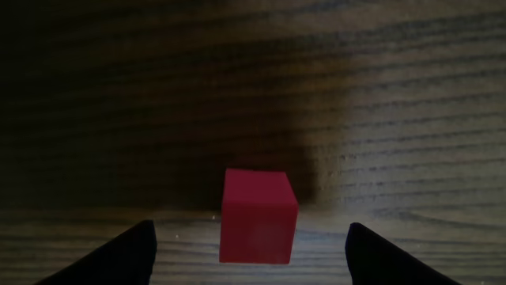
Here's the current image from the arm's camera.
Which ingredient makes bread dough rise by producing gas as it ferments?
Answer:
Yeast
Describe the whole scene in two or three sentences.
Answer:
A single red block sits on a dark wooden surface with visible grain. Two dark gripper fingers reach in from the bottom edge, one on each side of the block. The lighting is dim, and the left side is in deep shadow.
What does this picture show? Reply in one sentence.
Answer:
It shows a red block on a dark wood-grained surface, with the tips of a gripper at the bottom of the view.
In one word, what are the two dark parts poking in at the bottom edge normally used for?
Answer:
Gripping
How far away from the viewer does the red cube at column 258, row 215 sit? A rough figure will do.
Answer:
Roughly 3 inches
